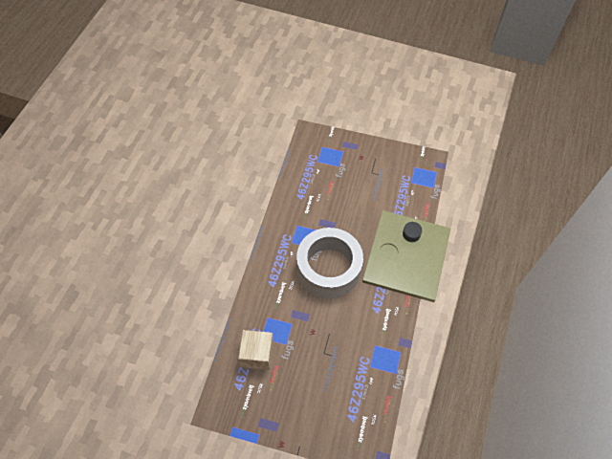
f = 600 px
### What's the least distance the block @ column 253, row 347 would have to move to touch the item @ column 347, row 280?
4 inches

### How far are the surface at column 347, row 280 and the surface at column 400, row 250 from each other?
5 inches

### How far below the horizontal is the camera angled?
61°

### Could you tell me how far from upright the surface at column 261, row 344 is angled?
90°

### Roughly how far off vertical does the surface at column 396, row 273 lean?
90°

